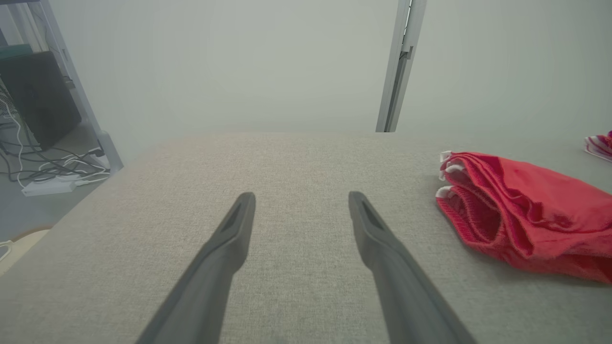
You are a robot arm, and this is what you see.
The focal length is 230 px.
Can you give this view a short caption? Crumpled red cloth beside open gripper fingers
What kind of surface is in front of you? A flat, beige, fabric-like surface
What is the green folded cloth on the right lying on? The cloth is red, on a beige surface.
Which one's further back, the point at x=116, y=78 or the point at x=542, y=211? The point at x=116, y=78
Of the point at x=276, y=174 and the point at x=544, y=294, is the latter farther from the camera? True or false? False
Straight-line distance, the garment at x=525, y=215 to the point at x=116, y=78? [cm] 94.4 cm
